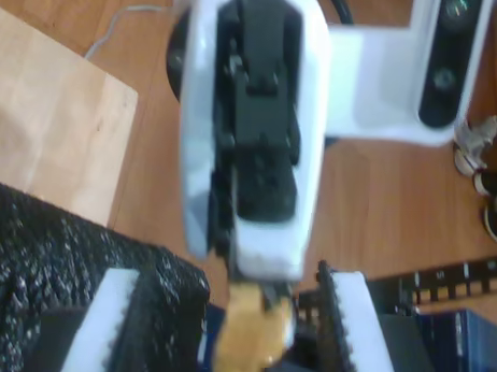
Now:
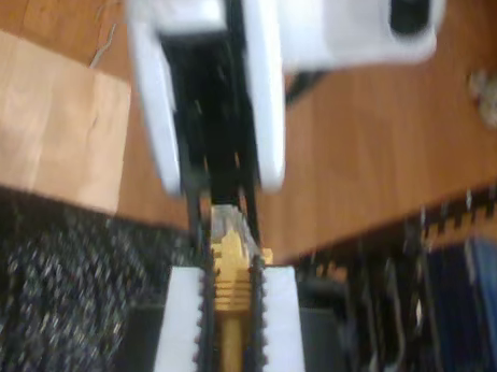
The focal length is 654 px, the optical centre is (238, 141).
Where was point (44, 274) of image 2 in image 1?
[34, 286]
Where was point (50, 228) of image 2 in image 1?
[45, 237]
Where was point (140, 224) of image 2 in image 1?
[132, 241]
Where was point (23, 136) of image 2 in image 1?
[26, 132]
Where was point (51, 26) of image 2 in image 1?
[51, 9]
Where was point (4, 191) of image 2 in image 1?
[7, 193]
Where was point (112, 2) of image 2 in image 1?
out of view
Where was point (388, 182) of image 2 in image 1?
[360, 214]
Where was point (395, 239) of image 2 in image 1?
[391, 297]
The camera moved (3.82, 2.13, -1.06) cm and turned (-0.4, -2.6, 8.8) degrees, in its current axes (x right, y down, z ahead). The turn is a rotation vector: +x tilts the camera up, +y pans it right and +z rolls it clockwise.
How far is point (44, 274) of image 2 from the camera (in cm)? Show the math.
Match in image 1: (34, 286)
Lens distortion: small
Without the rotation = (34, 286) rotated by (0.4, 2.6, -8.8) degrees = (90, 306)
Shift in x = 90 - 44 = 46 px
Pixels from centre = 90 - 238 = -148 px
Depth = (focal length * move right - pixels from centre * move ahead) / shift = (654 * 3.82 - (-148) * (-1.06)) / 46 = (2498.28 - 156.88) / 46 = 2341.4 / 46 = 50.9 cm
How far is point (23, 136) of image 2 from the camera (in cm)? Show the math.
Match in image 1: (26, 132)
Lens distortion: small
Without the rotation = (26, 132) rotated by (0.4, 2.6, -8.8) degrees = (59, 157)
Shift in x = 59 - 23 = 36 px
Pixels from centre = 59 - 238 = -179 px
Depth = (focal length * move right - pixels from centre * move ahead) / shift = (654 * 3.82 - (-179) * (-1.06)) / 36 = (2498.28 - 189.74) / 36 = 2308.54 / 36 = 64.1 cm
